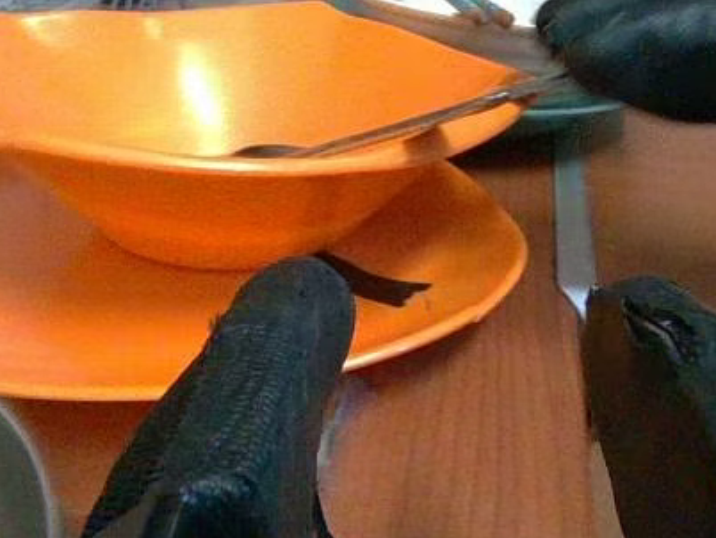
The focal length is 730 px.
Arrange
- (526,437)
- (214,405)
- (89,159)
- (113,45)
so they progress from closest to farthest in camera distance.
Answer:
(214,405) < (89,159) < (526,437) < (113,45)

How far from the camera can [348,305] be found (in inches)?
3.99

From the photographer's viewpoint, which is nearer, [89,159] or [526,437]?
[89,159]

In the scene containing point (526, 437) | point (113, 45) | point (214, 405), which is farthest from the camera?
point (113, 45)

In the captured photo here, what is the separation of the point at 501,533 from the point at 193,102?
0.209 meters

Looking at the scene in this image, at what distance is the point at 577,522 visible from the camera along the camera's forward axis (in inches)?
6.42

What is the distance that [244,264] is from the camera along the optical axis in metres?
0.216

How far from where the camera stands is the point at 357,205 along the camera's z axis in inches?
7.88

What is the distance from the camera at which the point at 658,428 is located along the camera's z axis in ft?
0.248

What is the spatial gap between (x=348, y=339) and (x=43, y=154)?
8.8 cm

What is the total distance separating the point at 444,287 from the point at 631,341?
130 millimetres

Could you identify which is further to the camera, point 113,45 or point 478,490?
point 113,45

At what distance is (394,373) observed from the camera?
0.203 meters

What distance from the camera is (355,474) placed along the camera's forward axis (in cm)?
17.3

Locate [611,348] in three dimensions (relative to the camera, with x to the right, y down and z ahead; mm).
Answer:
(33, 10, 92)

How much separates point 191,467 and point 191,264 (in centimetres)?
16.0

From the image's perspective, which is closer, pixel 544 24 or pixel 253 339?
pixel 253 339

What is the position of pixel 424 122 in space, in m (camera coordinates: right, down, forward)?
(0.018, -0.039, 0.190)

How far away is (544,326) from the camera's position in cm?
22.3

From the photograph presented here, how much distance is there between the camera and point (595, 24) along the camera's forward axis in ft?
0.564

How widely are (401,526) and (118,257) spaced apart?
0.121m

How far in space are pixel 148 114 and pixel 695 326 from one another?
0.810ft

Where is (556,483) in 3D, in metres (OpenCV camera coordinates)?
(0.048, 0.051, 0.172)
